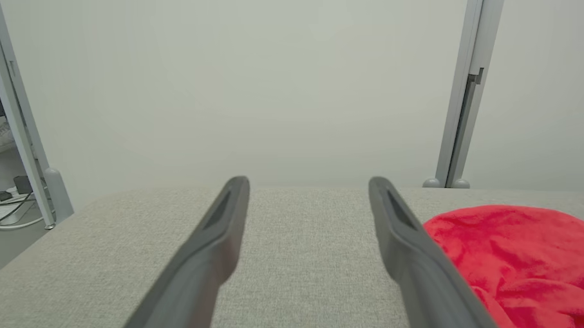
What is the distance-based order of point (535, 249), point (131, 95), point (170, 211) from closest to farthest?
point (535, 249), point (170, 211), point (131, 95)

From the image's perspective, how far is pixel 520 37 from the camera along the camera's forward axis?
59.5 centimetres

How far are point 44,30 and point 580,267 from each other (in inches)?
38.10

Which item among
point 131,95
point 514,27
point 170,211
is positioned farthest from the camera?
point 131,95

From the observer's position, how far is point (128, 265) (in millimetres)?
322

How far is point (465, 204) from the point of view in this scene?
396 mm

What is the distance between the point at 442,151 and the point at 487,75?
18.8 centimetres

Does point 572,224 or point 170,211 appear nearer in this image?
point 572,224

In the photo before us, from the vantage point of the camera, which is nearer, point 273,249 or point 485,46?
point 273,249

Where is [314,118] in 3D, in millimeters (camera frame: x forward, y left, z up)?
(714, -51, 102)

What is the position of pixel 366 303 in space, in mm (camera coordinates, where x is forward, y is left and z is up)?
(255, -61, -115)

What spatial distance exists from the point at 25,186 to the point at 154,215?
115.6cm

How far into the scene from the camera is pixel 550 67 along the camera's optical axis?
2.001 ft

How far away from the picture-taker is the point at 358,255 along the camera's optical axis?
31.0 cm

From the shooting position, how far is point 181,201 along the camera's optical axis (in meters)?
0.45

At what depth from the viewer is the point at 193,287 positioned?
0.07 metres

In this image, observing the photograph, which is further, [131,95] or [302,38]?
[131,95]

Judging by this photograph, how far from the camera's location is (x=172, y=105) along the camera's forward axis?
74.0 centimetres

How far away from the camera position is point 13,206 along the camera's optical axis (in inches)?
46.21

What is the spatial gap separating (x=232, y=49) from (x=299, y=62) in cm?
14.1

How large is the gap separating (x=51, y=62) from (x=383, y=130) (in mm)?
758

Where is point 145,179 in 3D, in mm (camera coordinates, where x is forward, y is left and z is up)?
(832, 372, -39)

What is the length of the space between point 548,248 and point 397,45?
0.49 m
